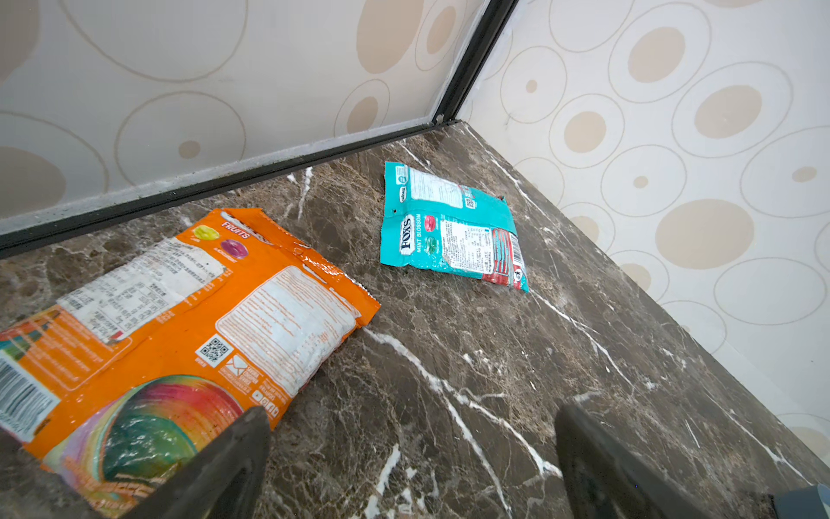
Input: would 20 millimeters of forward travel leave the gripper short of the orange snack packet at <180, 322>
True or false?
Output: true
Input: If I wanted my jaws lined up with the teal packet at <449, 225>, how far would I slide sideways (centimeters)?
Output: right 3.9 centimeters
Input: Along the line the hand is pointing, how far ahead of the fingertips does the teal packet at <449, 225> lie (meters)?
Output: 0.218 meters
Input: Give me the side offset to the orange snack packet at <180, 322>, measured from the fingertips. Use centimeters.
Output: left 11.6 centimeters
